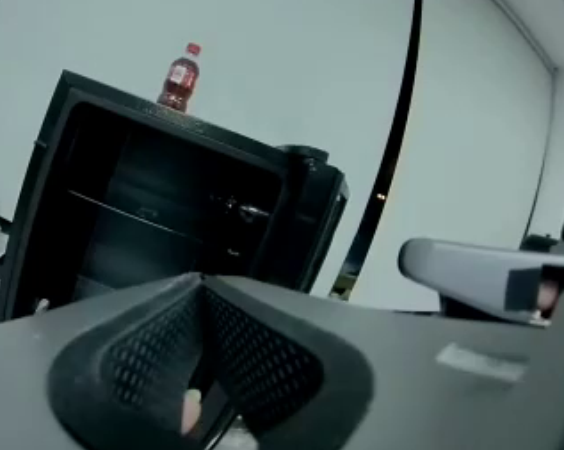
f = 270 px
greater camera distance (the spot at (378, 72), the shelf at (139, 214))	spot at (378, 72)
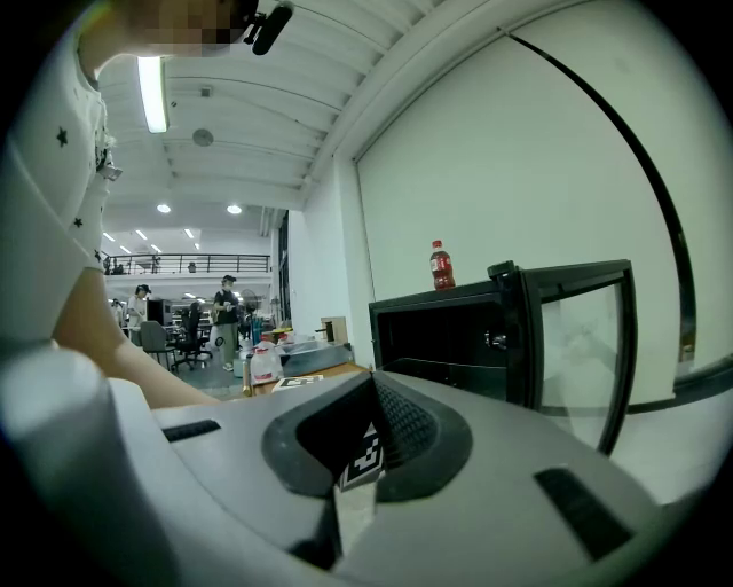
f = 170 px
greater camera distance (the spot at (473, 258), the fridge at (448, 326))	spot at (473, 258)
